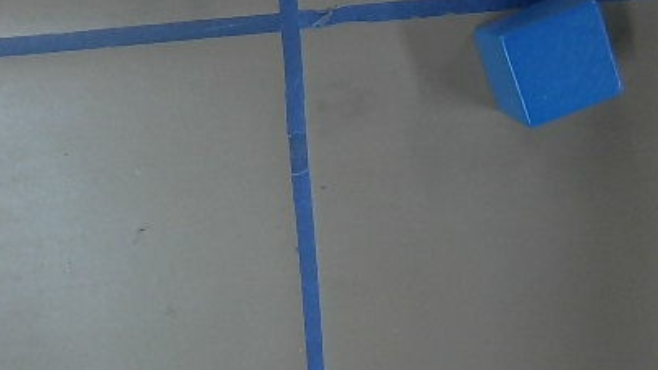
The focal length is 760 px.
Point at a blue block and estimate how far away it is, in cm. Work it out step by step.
Location: (550, 66)
Opposite edges: (490, 81), (607, 38)
Apparent size = sqrt((607 - 490)^2 + (81 - 38)^2) = 125 px
Actual size: about 6.1 cm
Distance from the camera = focal length * actual size / apparent size = 760 * 6.1 / 125 = 37.1 cm
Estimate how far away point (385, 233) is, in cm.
44.2
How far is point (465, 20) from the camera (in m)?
0.414
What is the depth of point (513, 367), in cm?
46.4
